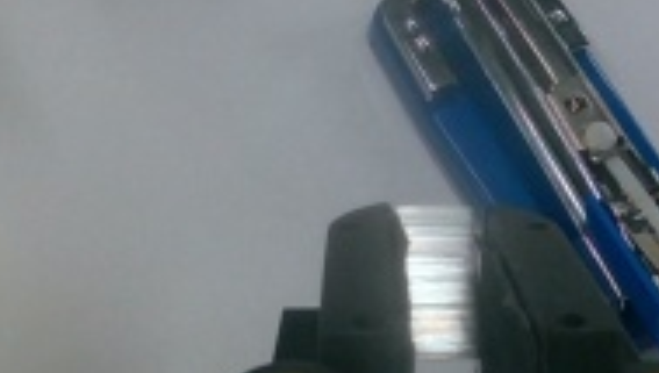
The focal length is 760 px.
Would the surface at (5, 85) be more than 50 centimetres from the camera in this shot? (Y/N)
N

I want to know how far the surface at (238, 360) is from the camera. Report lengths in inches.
~8 inches

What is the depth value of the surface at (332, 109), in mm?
~234 millimetres

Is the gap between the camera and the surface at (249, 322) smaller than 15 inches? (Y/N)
Y

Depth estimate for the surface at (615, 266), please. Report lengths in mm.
~172 millimetres

